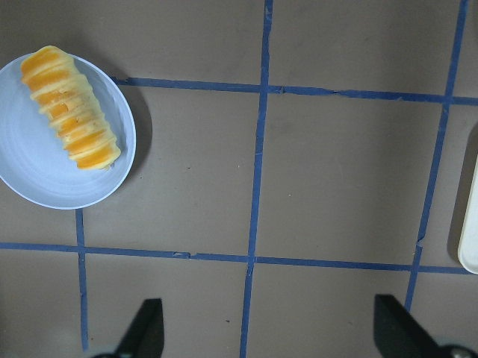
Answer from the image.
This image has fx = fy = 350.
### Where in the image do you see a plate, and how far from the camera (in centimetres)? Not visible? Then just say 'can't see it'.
(37, 174), 47cm

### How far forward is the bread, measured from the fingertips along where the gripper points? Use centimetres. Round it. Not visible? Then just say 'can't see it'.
25

